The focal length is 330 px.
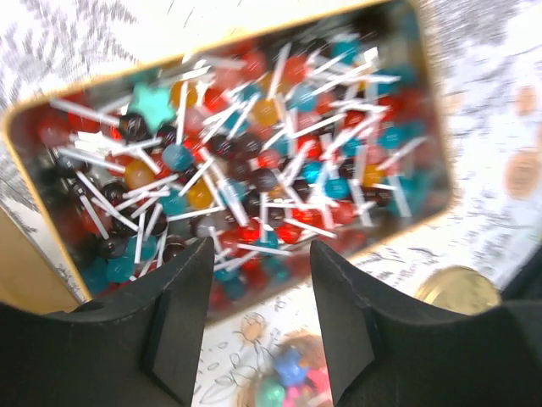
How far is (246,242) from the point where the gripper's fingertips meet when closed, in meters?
0.039

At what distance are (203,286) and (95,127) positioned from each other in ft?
0.305

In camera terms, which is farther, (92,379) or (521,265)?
(521,265)

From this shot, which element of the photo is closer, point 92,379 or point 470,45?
point 92,379

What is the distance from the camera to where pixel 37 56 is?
15.9 centimetres

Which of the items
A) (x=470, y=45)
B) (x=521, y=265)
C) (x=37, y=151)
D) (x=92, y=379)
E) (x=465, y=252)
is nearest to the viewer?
(x=92, y=379)

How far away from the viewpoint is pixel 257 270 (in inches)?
7.61

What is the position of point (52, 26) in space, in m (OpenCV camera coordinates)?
(-0.102, -0.087, 0.158)

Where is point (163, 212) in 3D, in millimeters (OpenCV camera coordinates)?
(-53, 3, 174)

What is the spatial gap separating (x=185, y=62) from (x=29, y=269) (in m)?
0.133

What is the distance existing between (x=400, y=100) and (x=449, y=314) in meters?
0.161

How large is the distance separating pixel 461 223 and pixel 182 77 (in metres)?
0.224

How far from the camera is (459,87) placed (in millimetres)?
230

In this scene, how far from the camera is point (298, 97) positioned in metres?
0.180

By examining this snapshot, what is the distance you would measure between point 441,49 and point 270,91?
132 mm

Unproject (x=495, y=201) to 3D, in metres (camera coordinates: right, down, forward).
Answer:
(0.182, -0.004, 0.258)

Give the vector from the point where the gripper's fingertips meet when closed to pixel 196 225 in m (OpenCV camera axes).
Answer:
(-0.035, -0.007, 0.031)

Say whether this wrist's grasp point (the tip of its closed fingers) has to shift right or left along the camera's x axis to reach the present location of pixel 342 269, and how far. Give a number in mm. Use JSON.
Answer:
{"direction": "right", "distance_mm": 26}

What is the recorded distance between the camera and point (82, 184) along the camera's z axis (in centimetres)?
16.0

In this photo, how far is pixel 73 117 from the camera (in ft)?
0.504

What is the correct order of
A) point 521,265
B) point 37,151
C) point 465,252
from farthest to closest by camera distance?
point 521,265
point 465,252
point 37,151

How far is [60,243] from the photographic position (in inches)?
6.06

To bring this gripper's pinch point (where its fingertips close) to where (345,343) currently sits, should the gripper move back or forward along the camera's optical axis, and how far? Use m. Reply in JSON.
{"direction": "back", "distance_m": 0.062}

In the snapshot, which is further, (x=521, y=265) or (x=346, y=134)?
(x=521, y=265)

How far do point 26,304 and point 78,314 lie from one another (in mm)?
138

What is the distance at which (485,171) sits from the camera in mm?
250

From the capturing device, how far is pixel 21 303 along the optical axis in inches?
6.47
